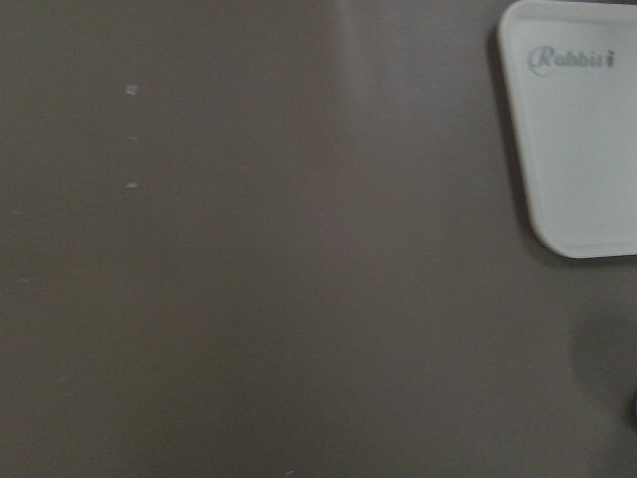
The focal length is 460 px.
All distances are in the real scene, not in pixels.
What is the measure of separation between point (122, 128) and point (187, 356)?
6.25 inches

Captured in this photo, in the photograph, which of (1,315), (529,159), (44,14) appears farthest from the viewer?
(529,159)

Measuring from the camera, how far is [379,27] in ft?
1.195

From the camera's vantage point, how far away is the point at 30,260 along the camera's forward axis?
290 millimetres

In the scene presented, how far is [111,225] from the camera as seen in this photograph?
0.994ft

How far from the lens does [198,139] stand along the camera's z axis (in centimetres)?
32.3

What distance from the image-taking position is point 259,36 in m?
0.344

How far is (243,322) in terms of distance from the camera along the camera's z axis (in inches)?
12.14

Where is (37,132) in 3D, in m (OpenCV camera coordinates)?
(-0.185, -0.072, 0.304)

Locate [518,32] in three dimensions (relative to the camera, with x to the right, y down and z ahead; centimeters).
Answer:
(16.7, -17.6, 38.8)

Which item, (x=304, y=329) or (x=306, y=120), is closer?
(x=304, y=329)

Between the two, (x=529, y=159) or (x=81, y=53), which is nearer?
(x=81, y=53)

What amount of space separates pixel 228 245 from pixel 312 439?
0.140 metres

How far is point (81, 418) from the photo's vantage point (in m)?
0.281

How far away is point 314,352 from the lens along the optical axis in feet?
1.030

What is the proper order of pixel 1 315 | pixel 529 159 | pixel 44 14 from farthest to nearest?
pixel 529 159, pixel 44 14, pixel 1 315

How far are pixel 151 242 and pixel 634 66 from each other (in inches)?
16.96

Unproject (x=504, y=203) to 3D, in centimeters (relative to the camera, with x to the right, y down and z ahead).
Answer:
(14.3, -2.9, 35.9)

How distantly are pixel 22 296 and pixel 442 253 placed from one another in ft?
0.925

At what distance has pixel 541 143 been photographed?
375 millimetres

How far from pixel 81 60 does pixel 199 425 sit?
25.8cm

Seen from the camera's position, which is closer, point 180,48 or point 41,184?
point 41,184

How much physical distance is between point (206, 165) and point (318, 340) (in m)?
0.143
